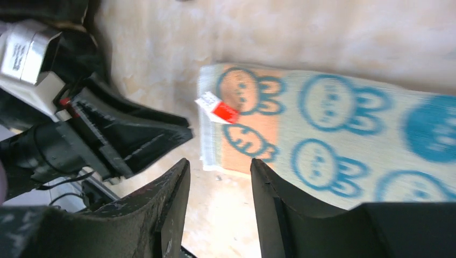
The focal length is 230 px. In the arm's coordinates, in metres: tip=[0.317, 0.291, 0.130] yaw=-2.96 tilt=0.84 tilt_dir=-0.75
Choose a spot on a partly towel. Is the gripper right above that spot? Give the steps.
Partly towel: pixel (352, 135)
Going straight down, the gripper lands at: (276, 134)
Gap right in the image ≈ 0.064 m
Gap up in the image ≈ 0.007 m
Image right, in the arm's axes = (cos(yaw), sin(yaw)) = (cos(-2.96), sin(-2.96)) = (-0.984, -0.181)
Image up, in the arm's axes = (-sin(yaw), cos(yaw)) = (0.181, -0.984)
Move = gap right × image right + gap up × image up = 0.064 × (-0.984, -0.181) + 0.007 × (0.181, -0.984) = (-0.062, -0.018) m
Target = tip + move = (0.317, 0.291) + (-0.062, -0.018) = (0.255, 0.273) m
Distance to move = √((-0.062)² + (-0.018)²) = 0.065 m
Lined up (within 0.02 m)? 0.065 ≥ 0.02, so no
